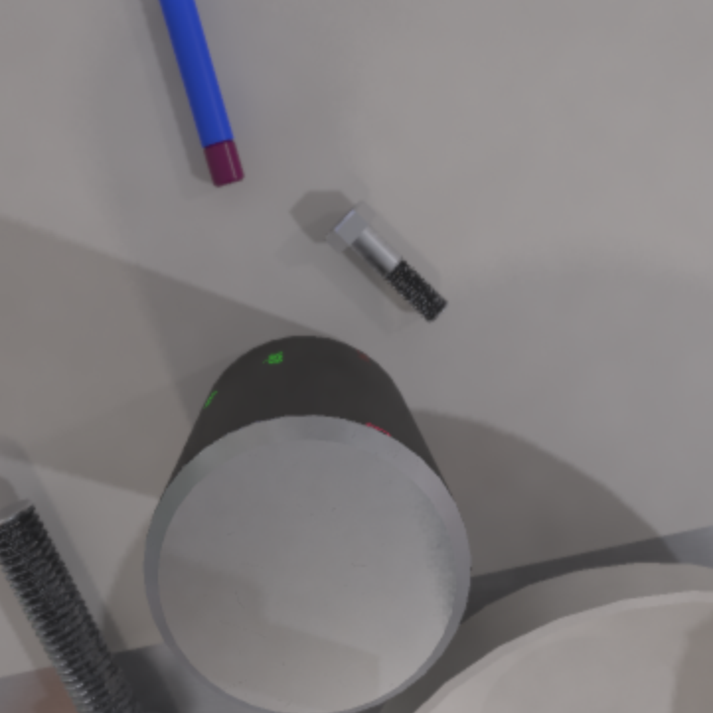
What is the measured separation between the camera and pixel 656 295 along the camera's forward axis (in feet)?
0.933

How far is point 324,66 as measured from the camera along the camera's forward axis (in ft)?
0.860

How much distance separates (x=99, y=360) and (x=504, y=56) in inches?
6.60

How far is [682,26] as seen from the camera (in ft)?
0.878

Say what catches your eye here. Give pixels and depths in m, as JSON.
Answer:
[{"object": "bolt", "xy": [85, 664], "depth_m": 0.272}, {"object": "can", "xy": [307, 538], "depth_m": 0.176}]

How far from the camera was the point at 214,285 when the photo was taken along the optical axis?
27.3 centimetres

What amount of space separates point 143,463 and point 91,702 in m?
0.084

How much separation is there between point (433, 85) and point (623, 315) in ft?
0.329

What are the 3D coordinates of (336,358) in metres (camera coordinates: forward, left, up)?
(0.243, 0.006, -0.001)

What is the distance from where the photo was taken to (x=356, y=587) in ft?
0.589

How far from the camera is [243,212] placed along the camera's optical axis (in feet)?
0.884

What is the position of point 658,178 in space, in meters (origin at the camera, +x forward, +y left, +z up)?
(0.277, -0.099, 0.058)

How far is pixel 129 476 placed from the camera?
28.5 cm

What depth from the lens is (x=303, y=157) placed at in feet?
0.877

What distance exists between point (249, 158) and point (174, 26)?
0.046 meters
